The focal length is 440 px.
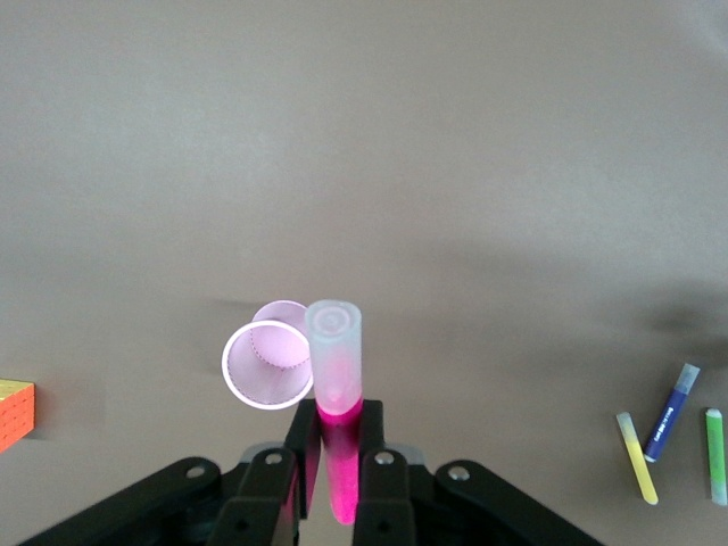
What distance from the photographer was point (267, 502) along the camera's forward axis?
9.5 cm

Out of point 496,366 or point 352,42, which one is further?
point 496,366

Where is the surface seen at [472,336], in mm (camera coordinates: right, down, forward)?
(125, 69, 522)

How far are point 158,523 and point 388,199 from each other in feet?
1.39

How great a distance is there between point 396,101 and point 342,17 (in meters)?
0.10

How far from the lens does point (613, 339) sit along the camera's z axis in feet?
1.73

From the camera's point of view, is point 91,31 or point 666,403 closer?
point 91,31

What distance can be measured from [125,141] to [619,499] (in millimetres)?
738

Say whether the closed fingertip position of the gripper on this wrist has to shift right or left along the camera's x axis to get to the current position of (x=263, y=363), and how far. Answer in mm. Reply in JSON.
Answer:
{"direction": "left", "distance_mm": 109}

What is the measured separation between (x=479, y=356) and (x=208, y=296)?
0.33m

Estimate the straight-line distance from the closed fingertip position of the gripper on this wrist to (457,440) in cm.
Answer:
42.5

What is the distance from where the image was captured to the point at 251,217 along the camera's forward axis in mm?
488

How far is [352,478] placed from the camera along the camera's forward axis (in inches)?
6.47

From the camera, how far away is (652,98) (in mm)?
477

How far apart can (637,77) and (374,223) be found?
12.79 inches

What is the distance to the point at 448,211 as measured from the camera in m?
0.49

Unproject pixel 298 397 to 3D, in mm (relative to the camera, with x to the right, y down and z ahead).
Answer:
(-67, 116, 427)

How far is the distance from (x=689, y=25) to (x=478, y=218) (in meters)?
0.30

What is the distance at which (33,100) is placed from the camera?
0.46m

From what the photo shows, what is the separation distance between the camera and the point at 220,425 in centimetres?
53.3

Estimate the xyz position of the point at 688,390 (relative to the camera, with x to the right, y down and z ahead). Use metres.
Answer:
(0.390, 0.137, 0.530)

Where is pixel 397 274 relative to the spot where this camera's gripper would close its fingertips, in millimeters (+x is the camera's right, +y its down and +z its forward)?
(45, -66, 341)

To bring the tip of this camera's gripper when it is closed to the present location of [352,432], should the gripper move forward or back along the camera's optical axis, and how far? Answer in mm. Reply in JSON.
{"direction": "back", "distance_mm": 18}

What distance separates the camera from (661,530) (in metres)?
0.58

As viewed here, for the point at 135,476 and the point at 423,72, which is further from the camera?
the point at 135,476
